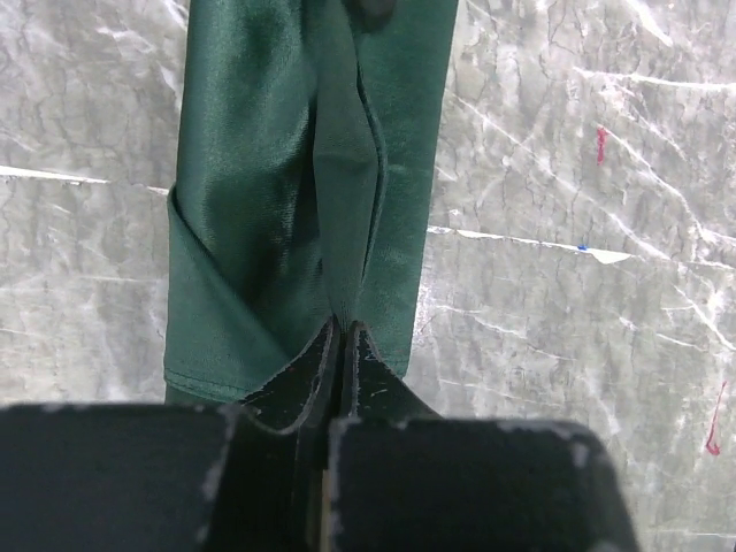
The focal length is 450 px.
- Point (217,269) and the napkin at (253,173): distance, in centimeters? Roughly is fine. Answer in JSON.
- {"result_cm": 4}
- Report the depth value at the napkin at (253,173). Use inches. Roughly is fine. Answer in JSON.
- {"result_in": 7}
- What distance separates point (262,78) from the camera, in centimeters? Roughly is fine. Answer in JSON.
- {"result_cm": 17}
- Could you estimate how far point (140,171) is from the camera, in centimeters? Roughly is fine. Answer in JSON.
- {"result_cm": 17}
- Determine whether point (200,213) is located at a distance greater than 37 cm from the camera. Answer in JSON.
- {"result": false}
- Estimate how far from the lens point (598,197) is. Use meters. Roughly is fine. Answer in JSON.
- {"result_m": 0.20}
